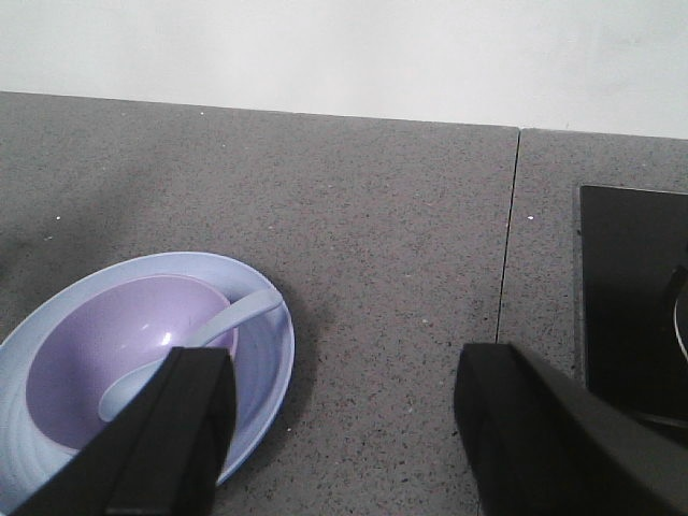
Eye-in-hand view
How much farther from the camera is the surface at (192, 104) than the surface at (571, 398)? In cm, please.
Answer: Estimated 63.1 centimetres.
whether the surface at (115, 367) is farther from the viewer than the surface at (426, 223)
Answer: no
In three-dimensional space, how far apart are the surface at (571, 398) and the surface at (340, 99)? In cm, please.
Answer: It comes to 59.6 centimetres.
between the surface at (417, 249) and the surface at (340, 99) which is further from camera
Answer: The surface at (340, 99) lies farther out.
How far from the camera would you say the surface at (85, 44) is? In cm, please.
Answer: I'd say 70.5 centimetres.
